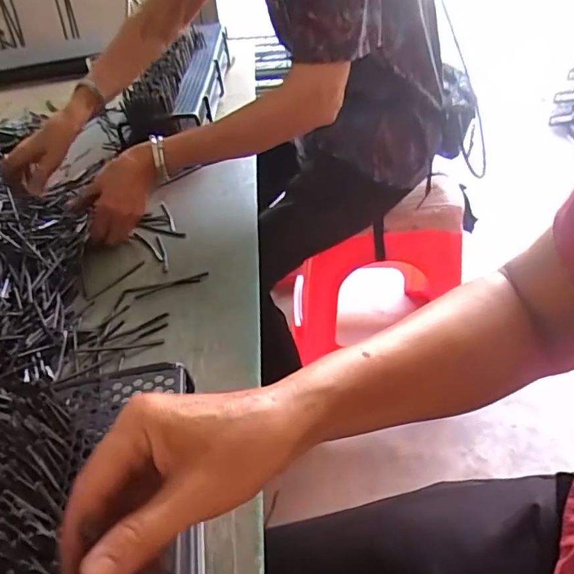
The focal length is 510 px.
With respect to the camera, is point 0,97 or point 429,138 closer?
point 429,138

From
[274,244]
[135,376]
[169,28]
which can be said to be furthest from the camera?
[169,28]

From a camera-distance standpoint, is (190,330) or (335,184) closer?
(190,330)

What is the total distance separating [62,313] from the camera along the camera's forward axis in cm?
59.9

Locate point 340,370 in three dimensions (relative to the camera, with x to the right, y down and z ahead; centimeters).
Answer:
(2.9, 4.7, 28.3)

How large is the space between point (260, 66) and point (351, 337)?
1.593 metres

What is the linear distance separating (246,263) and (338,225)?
10.63 inches

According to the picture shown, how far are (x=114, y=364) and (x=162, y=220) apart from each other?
306 mm

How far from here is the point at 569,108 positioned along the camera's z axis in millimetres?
2448

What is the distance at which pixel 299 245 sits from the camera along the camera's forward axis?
0.907 metres

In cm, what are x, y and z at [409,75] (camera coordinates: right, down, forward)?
(19.4, -34.0, 85.6)

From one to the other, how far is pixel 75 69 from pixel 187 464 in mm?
1488

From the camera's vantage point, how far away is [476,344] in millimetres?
334

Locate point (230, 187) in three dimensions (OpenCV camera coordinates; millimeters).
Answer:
(-95, -161, 845)

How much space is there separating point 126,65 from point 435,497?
1.027m

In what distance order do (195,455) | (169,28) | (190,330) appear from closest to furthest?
(195,455) → (190,330) → (169,28)

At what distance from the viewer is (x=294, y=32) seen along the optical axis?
0.994 m

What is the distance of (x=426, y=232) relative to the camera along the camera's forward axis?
1.027 meters

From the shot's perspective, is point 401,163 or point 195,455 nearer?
point 195,455

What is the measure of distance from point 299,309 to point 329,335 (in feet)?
0.398

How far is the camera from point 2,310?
0.572 m

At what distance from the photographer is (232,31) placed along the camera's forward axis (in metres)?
2.195

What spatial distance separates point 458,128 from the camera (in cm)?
94.7
